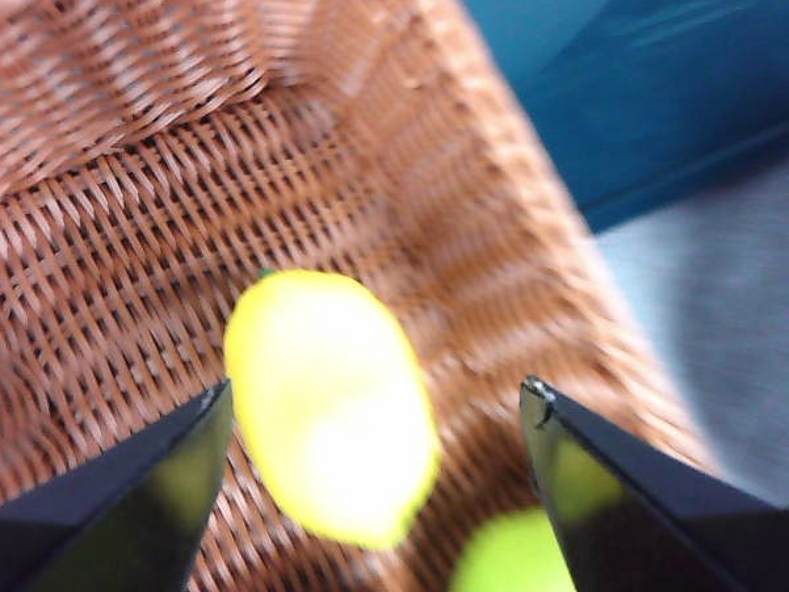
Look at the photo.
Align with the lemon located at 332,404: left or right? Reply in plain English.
To bring the tool in line with the lemon located at 332,404, nudge it left.
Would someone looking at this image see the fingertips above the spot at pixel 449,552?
Yes.
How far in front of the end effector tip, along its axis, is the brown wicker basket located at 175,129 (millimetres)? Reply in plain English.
Projected onto the approach axis, the distance from the fingertips to the brown wicker basket located at 175,129 comes to 103 mm.
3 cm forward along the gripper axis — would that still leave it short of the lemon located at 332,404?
no
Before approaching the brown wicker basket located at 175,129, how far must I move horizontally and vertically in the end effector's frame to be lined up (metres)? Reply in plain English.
To line the gripper up with the brown wicker basket located at 175,129 in its own frame, it should move 0.072 m to the left and 0.047 m up.
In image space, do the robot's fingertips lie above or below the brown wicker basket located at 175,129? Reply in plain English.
The robot's fingertips appear below the brown wicker basket located at 175,129 in the 2D image.
